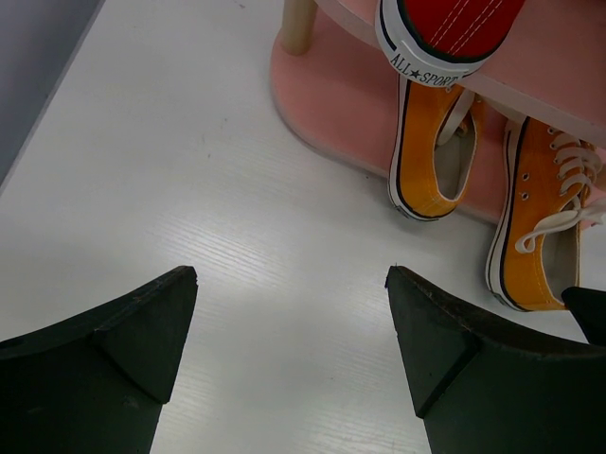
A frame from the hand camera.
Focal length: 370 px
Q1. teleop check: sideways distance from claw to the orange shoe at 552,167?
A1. 225 millimeters to the right.

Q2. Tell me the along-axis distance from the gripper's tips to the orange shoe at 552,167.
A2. 166 millimeters.

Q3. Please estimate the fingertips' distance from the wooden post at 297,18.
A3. 266 millimeters.

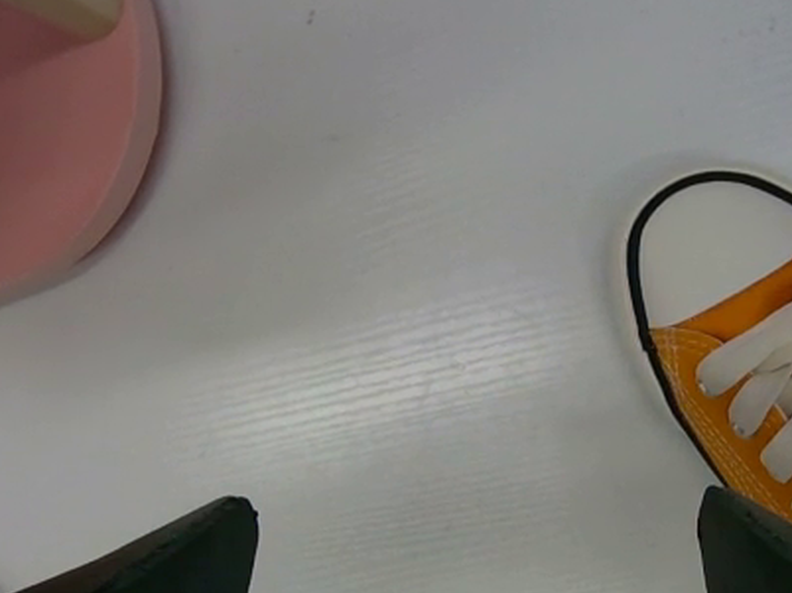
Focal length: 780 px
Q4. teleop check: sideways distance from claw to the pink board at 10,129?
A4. 200 millimeters to the left.

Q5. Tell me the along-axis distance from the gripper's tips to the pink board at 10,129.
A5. 217 millimeters.

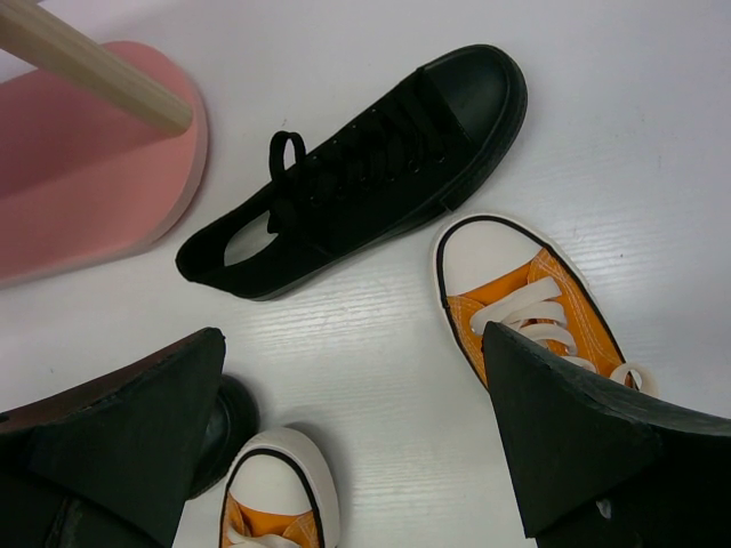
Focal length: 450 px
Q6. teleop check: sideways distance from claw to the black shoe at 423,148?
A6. 40 millimeters to the right.

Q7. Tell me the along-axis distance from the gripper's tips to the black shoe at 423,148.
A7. 158 millimeters.

